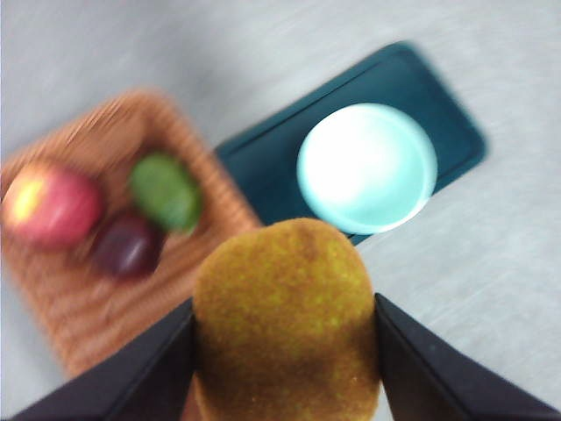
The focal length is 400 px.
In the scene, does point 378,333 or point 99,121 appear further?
point 99,121

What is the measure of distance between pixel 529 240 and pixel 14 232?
0.494 metres

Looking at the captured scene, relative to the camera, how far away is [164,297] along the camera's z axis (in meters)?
0.392

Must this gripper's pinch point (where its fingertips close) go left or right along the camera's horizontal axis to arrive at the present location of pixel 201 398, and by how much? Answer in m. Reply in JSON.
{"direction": "left", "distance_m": 0.024}

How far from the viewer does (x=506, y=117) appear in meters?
0.445

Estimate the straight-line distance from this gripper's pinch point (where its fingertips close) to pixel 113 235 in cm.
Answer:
26.7

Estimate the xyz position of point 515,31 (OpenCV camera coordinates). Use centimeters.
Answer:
(26.5, -20.9, 46.3)

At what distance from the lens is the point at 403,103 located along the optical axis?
0.441 m

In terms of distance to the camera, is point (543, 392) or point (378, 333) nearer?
point (378, 333)

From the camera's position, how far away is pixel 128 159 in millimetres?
413

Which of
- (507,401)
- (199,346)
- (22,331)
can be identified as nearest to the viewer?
(507,401)

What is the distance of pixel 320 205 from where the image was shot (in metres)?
0.398

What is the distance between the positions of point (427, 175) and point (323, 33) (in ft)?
0.686

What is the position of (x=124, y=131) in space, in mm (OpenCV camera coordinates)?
(-157, -78, 388)

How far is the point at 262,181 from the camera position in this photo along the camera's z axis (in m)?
0.421

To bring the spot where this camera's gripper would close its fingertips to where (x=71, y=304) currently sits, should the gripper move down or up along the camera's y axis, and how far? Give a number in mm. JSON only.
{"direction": "down", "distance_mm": 56}

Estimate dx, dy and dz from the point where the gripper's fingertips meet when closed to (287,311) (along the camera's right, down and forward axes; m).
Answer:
(-0.001, -0.004, -0.021)

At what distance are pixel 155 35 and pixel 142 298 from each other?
0.289 m

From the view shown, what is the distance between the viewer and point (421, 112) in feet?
1.444

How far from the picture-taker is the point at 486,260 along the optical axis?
417mm

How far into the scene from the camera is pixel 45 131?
1.402 feet

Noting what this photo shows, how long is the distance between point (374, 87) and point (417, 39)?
80mm

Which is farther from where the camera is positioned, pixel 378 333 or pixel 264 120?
pixel 264 120

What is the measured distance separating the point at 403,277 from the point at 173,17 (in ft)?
1.256

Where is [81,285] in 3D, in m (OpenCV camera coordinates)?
(-0.199, 0.072, 0.386)

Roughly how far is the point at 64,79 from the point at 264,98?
0.219 m

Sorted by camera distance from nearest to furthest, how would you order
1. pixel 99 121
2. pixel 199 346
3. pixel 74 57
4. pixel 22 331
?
pixel 199 346 → pixel 99 121 → pixel 22 331 → pixel 74 57
